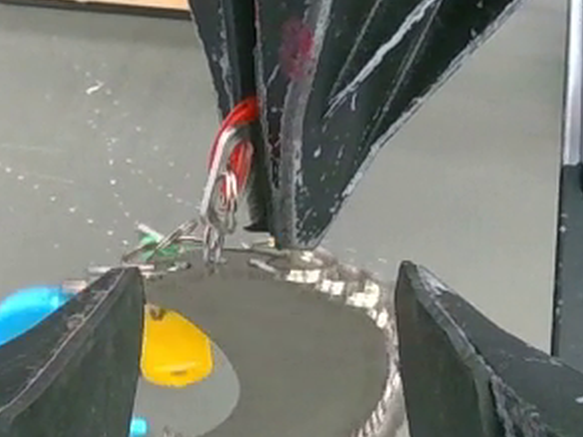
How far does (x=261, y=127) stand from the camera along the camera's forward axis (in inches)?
5.67

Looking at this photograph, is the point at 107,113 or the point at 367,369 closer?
the point at 367,369

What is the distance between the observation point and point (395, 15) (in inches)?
5.44

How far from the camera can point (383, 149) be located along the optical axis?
502mm

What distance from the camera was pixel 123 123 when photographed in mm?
510

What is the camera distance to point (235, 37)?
135 mm

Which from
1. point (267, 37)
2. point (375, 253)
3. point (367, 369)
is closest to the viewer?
point (267, 37)

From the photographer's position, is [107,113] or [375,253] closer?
[375,253]

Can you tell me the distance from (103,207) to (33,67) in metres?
0.14

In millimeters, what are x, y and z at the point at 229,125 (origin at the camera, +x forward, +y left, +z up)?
(145, 12, 17)

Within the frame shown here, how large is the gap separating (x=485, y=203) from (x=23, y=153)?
292 mm

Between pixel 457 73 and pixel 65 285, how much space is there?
295 mm

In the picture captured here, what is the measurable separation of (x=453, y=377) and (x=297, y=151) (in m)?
0.06

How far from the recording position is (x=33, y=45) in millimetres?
548

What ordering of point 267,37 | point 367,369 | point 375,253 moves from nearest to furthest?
point 267,37 < point 367,369 < point 375,253

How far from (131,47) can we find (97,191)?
0.13m

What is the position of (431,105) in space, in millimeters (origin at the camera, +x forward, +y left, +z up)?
(523, -93, 76)

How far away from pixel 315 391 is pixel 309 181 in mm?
77

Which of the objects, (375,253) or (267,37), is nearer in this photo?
(267,37)

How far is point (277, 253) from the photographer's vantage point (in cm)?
16.8

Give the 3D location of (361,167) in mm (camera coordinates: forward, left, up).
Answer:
(165, -15, 11)

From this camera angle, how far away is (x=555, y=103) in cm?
52.6

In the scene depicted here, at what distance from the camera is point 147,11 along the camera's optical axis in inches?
22.15
